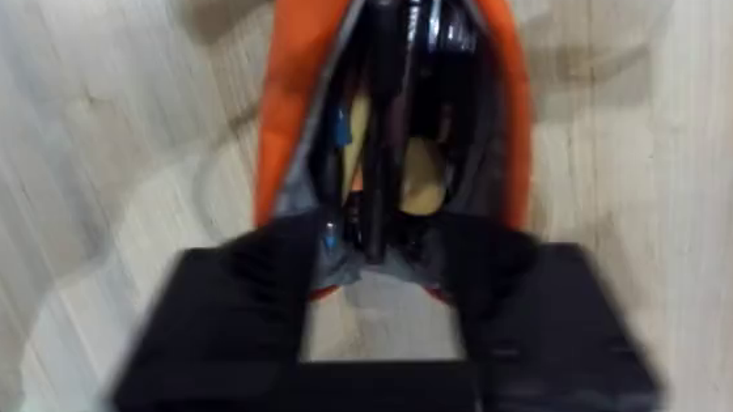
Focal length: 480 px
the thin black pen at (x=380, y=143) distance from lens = 22.6 centimeters
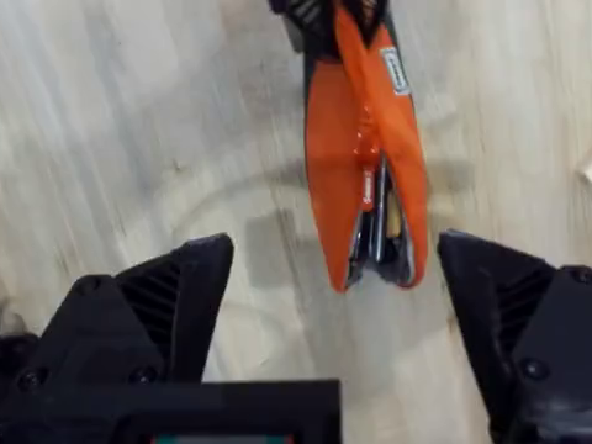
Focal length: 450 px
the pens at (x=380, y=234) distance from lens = 37.3 centimeters
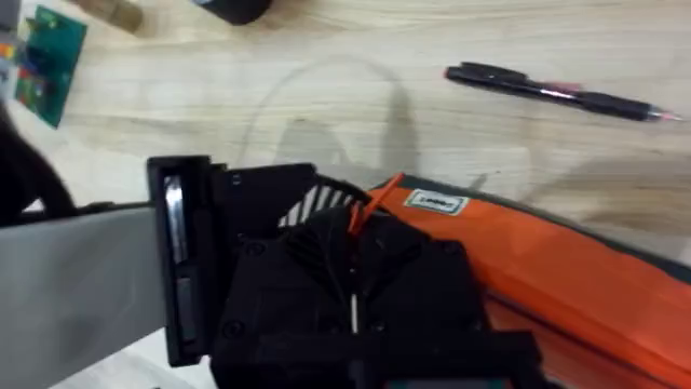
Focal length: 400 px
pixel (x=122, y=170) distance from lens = 49.8 centimeters
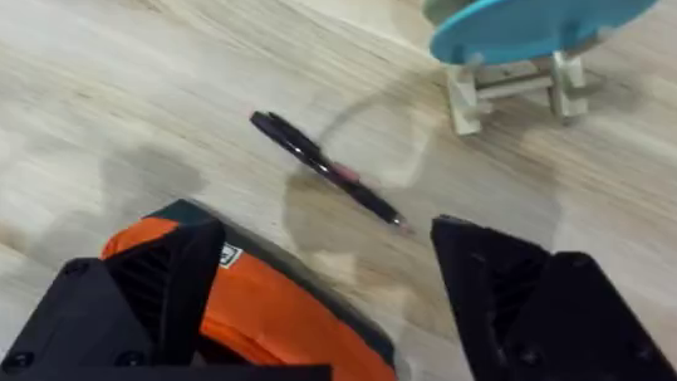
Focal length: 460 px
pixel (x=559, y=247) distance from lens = 32.9 centimeters
